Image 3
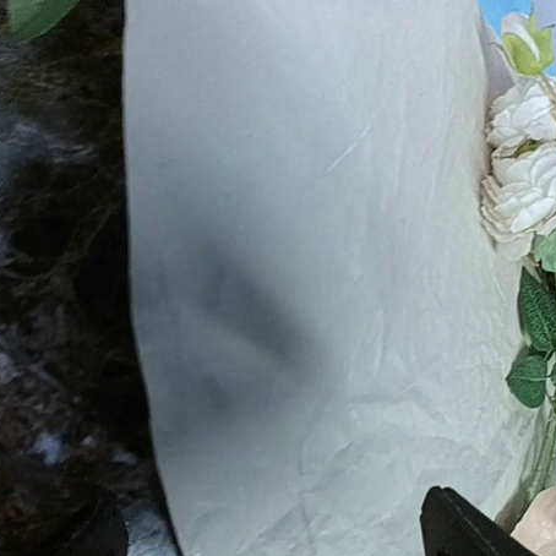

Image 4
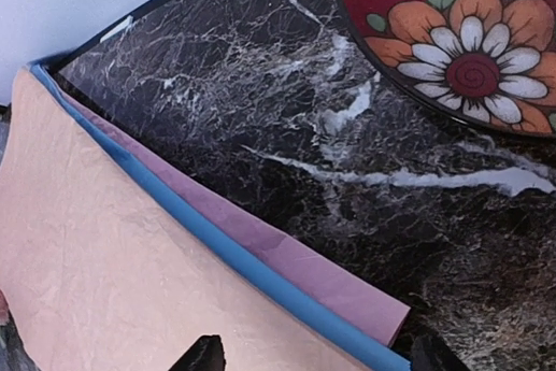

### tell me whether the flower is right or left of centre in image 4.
right

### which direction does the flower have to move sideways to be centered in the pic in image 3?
left

